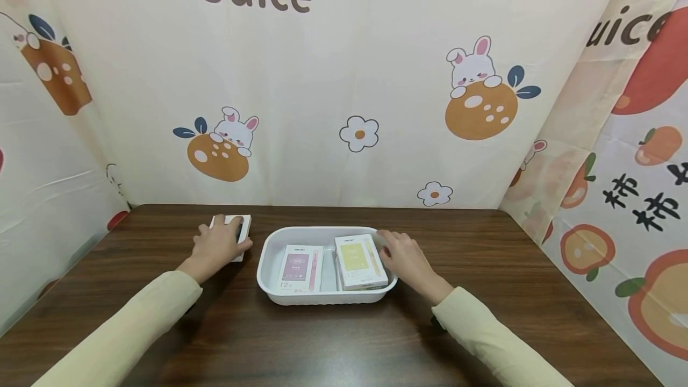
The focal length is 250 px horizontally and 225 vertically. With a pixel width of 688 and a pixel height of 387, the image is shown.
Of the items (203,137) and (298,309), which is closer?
(298,309)

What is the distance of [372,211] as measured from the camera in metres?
0.696

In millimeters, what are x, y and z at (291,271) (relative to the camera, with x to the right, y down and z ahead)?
(-99, 162, 469)

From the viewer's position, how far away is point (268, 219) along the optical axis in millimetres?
618

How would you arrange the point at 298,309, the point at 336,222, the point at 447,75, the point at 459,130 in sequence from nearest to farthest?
the point at 298,309
the point at 447,75
the point at 459,130
the point at 336,222

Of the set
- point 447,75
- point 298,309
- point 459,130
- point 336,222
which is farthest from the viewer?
point 336,222

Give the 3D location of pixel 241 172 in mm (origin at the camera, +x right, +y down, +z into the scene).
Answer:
(-235, -56, 574)

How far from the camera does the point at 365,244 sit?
50.0 centimetres

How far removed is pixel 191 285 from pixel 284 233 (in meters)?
0.195

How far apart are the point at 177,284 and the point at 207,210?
14.15 inches

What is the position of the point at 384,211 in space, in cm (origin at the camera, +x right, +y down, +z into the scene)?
(11.2, 5.5, 69.5)

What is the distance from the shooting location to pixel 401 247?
16.97 inches

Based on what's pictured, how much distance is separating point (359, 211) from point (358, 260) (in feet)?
0.788

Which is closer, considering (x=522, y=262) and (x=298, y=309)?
(x=298, y=309)

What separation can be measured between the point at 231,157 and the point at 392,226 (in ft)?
1.379

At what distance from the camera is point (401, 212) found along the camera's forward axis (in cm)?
69.6

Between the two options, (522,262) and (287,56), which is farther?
(522,262)

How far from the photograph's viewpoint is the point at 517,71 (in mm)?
459

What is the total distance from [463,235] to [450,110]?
33.3 centimetres

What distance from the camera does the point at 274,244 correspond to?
0.497 metres

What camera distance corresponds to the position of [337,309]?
44.0 cm

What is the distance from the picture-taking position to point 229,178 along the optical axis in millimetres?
594

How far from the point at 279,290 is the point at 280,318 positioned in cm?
4.9
